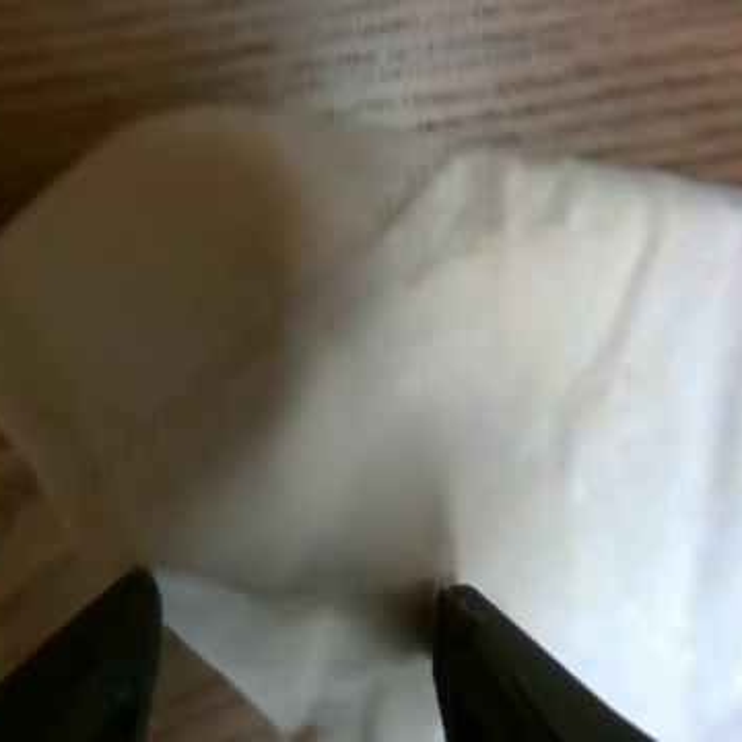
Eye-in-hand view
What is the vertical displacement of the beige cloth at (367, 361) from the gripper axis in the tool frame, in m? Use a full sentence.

The up/down offset of the beige cloth from the tool axis, in the end effector's frame, is 0.026m up.

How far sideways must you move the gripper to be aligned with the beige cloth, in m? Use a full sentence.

For the fingers to line up with the beige cloth, the hand should shift 0.011m right.

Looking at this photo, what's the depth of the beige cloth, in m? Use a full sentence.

Looking through the camera, the beige cloth is about 0.107m away.

